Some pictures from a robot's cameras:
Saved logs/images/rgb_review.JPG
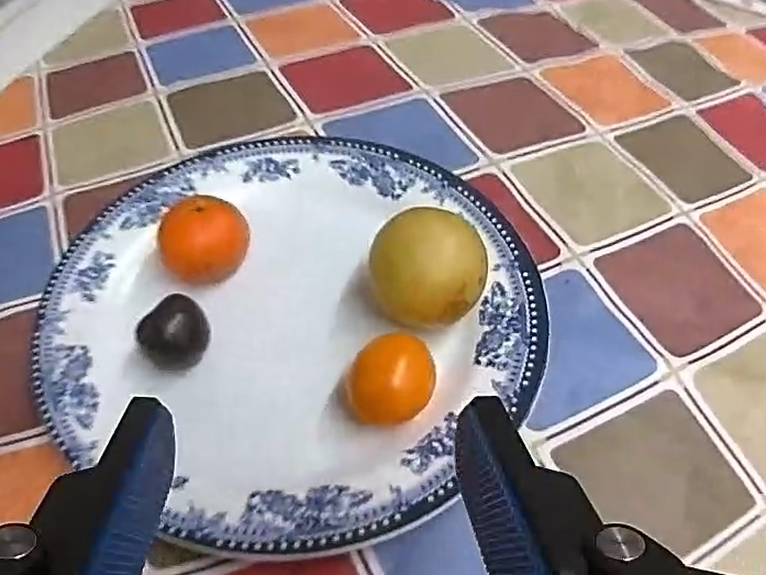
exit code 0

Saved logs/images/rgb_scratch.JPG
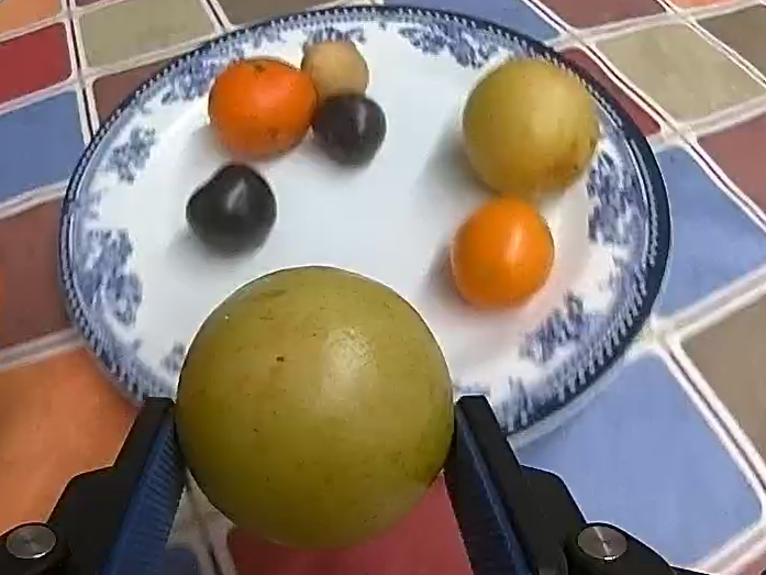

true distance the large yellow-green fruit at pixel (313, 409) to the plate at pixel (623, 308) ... 5 inches.
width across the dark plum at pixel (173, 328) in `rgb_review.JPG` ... 1 inch.
